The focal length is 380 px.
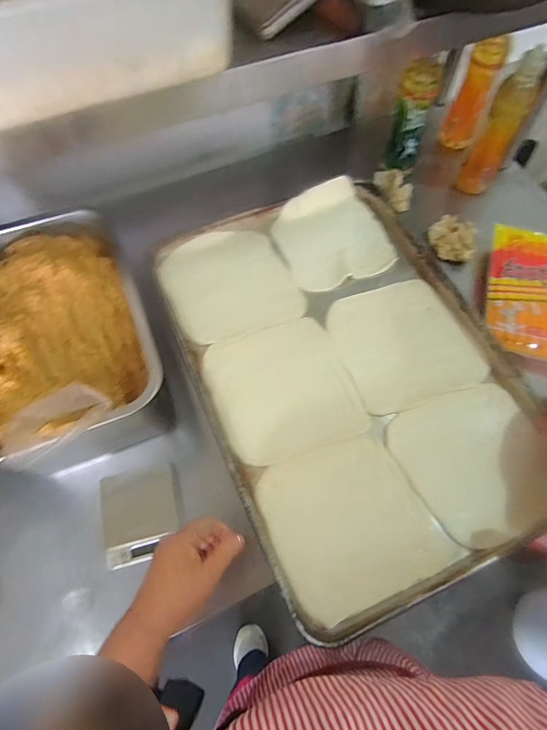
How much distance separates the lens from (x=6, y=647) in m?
0.49

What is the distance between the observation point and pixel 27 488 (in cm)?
55.4

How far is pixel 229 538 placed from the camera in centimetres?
38.8

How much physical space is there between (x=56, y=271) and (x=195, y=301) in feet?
0.61

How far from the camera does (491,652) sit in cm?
102.5

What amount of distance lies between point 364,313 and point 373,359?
75 millimetres

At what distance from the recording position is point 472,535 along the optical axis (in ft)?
1.37

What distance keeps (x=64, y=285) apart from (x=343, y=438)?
0.44m

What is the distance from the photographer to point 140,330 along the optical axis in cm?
49.0

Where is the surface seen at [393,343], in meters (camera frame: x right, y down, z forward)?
(0.179, -0.028, 0.555)

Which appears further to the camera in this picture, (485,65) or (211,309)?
(485,65)

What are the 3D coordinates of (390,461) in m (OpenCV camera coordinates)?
(0.152, 0.126, 0.469)

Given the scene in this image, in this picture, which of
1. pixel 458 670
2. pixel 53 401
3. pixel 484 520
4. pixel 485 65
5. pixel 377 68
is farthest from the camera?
pixel 458 670

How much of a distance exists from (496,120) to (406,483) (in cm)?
67.5

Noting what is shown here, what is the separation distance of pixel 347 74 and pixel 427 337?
2.099 ft

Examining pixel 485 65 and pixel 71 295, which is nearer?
pixel 71 295

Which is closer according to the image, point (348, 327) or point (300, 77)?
point (348, 327)

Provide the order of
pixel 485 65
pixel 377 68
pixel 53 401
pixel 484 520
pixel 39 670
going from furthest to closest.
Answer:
1. pixel 377 68
2. pixel 485 65
3. pixel 39 670
4. pixel 484 520
5. pixel 53 401

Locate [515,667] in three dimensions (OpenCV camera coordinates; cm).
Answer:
(72.0, 90.0, 99.4)

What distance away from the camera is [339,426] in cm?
49.6

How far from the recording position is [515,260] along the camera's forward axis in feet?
2.23

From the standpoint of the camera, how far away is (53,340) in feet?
1.74

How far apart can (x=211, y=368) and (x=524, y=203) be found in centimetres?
76.7
